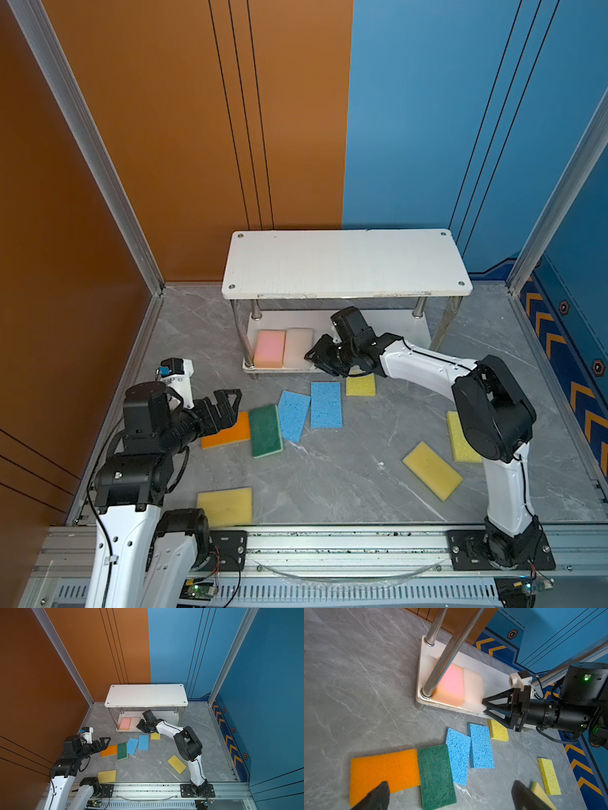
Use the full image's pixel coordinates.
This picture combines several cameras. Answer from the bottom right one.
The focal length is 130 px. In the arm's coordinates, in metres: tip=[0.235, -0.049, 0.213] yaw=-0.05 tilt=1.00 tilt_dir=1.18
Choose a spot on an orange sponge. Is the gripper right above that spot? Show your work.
Orange sponge: pixel (385, 767)
Where the gripper would land: (403, 785)
Offset right in the picture ≈ -0.038 m
Offset up in the picture ≈ 0.027 m
Picture right, in the arm's axes = (cos(yaw), sin(yaw)) = (cos(-0.05), sin(-0.05)) = (0.999, -0.050)
Picture up, in the arm's axes = (-sin(yaw), cos(yaw)) = (0.050, 0.999)
Move = offset right * picture right + offset up * picture up = -0.038 * (0.999, -0.050) + 0.027 * (0.050, 0.999) = (-0.037, 0.029) m
Target = tip + move = (0.235, -0.049) + (-0.037, 0.029) = (0.198, -0.020) m
Distance to move = sqrt((-0.037)^2 + 0.029^2) = 0.047 m
Lined up (within 0.02 m)? 0.047 >= 0.02, so no
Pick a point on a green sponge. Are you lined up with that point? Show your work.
Green sponge: pixel (436, 777)
Where the gripper would land: (403, 785)
Offset right in the picture ≈ 0.064 m
Offset up in the picture ≈ 0.013 m
Picture right, in the arm's axes = (cos(yaw), sin(yaw)) = (cos(-0.05), sin(-0.05)) = (0.999, -0.050)
Picture up, in the arm's axes = (-sin(yaw), cos(yaw)) = (0.050, 0.999)
Move = offset right * picture right + offset up * picture up = 0.064 * (0.999, -0.050) + 0.013 * (0.050, 0.999) = (0.065, 0.010) m
Target = tip + move = (0.235, -0.049) + (0.065, 0.010) = (0.300, -0.039) m
Distance to move = sqrt(0.065^2 + 0.010^2) = 0.066 m
Lined up (within 0.02 m)? 0.066 >= 0.02, so no
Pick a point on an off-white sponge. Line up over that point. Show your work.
Off-white sponge: pixel (472, 688)
Where the gripper would land: (403, 785)
Offset right in the picture ≈ 0.126 m
Offset up in the picture ≈ 0.212 m
Picture right, in the arm's axes = (cos(yaw), sin(yaw)) = (cos(-0.05), sin(-0.05)) = (0.999, -0.050)
Picture up, in the arm's axes = (-sin(yaw), cos(yaw)) = (0.050, 0.999)
Move = offset right * picture right + offset up * picture up = 0.126 * (0.999, -0.050) + 0.212 * (0.050, 0.999) = (0.136, 0.205) m
Target = tip + move = (0.235, -0.049) + (0.136, 0.205) = (0.371, 0.156) m
Distance to move = sqrt(0.136^2 + 0.205^2) = 0.246 m
Lined up already (within 0.02 m)? 0.246 >= 0.02, so no
